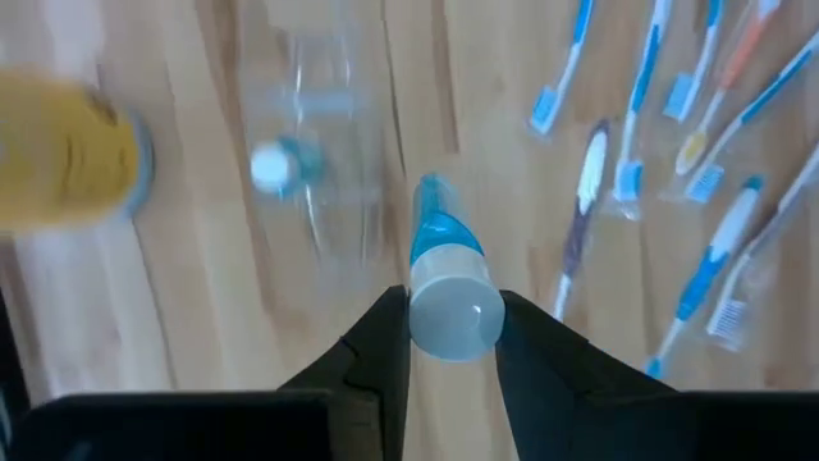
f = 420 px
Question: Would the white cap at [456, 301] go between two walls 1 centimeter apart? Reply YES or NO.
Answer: NO.

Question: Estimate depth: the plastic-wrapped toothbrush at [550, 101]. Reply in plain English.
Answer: 30.0 centimeters.

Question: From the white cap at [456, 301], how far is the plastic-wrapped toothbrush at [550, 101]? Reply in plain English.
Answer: Estimated: 25.5 centimeters.

